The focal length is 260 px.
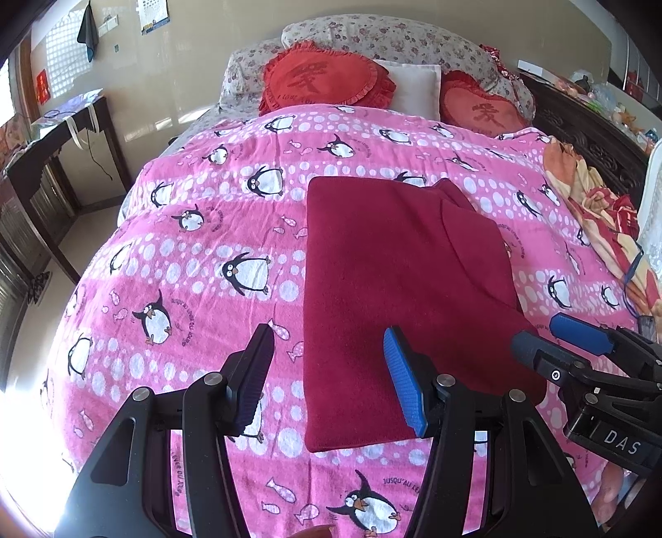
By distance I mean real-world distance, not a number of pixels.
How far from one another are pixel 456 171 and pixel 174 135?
1.517 m

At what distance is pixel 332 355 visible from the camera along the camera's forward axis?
0.151 meters

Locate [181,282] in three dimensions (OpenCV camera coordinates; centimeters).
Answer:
(-15.5, 1.2, 24.0)

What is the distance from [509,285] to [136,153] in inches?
73.96

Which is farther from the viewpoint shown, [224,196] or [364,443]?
[224,196]

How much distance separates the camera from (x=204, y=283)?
242mm

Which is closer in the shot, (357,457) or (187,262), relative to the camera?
(357,457)

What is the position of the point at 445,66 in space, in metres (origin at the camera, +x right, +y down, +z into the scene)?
(0.449, -0.776, 0.654)

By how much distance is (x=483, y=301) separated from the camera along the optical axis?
0.529ft

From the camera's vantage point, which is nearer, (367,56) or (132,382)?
(132,382)

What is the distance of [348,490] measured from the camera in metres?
0.137

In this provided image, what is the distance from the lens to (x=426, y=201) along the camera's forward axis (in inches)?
8.86

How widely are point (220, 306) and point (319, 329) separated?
0.387 feet

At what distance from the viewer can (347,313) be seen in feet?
0.535

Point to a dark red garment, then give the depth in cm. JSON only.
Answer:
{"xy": [397, 285], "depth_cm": 17.3}

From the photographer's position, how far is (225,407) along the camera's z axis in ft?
0.225

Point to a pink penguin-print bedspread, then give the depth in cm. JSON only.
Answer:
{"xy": [198, 231], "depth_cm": 27.4}

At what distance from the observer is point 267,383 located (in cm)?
18.9

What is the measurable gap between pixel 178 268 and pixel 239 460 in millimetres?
203
